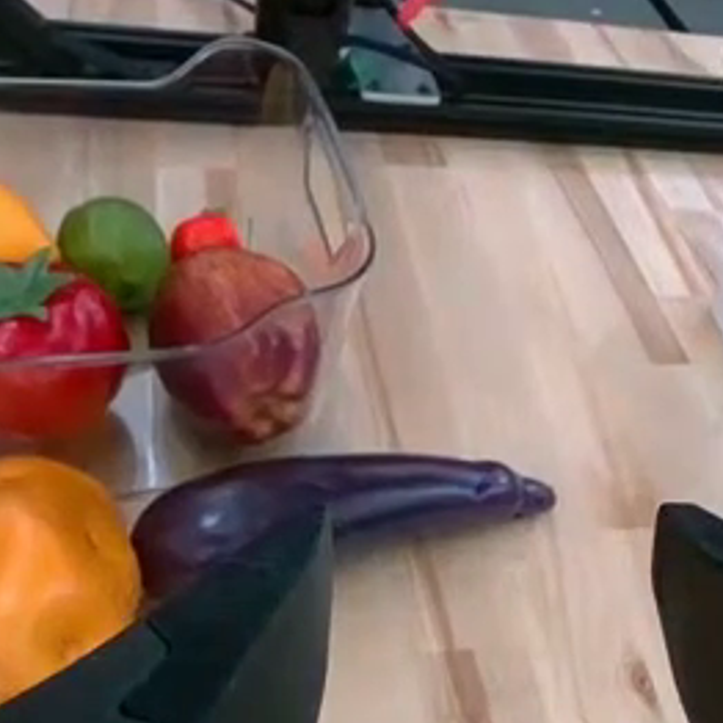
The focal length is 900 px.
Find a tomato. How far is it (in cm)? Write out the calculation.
Position in the image: (28, 310)
Opposite edges: (7, 264), (42, 440)
Size in the image = √((42 - 7)² + (440 - 264)²) = 179 px
Actual size ≈ 6.4 cm
Depth = focal length × actual size / size in the image = 900 × 6.4 / 179 = 32.2 cm
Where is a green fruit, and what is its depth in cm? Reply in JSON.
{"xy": [109, 238], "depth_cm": 37.6}
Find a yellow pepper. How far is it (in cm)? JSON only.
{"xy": [28, 572], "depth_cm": 25.2}
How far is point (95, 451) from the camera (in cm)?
34.9
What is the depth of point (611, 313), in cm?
47.8
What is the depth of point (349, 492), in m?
0.32
